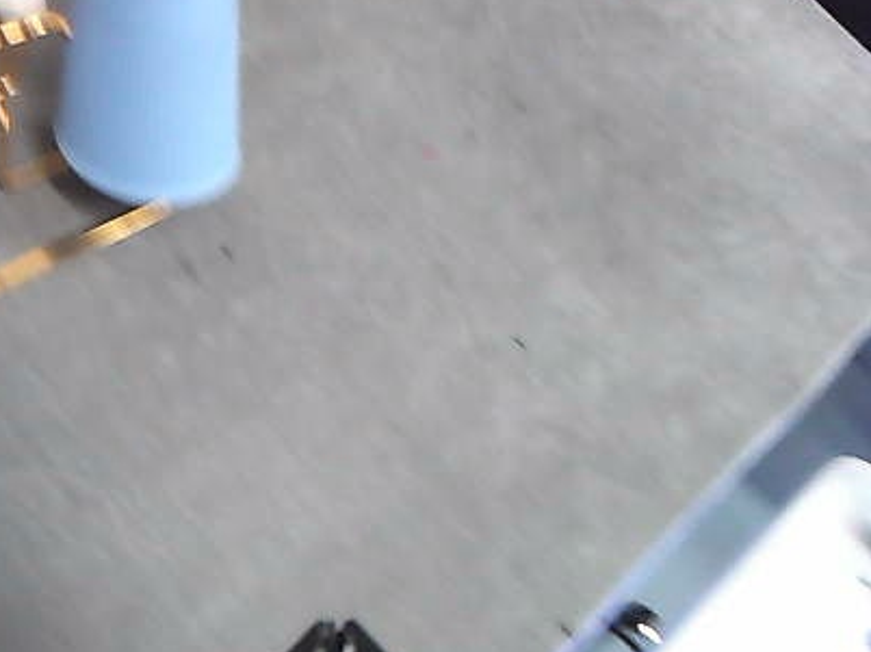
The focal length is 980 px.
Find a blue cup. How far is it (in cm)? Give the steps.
Pixel: (148, 128)
Edge pixels: (66, 70), (237, 70)
Span in pixels = 237 - 66 = 171 px
Actual span ~ 7.2 cm
Distance from the camera = focal length * actual span / span in pixels = 980 * 7.2 / 171 = 41.3 cm
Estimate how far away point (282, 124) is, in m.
0.557
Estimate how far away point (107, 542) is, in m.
0.409
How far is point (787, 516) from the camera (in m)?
0.542
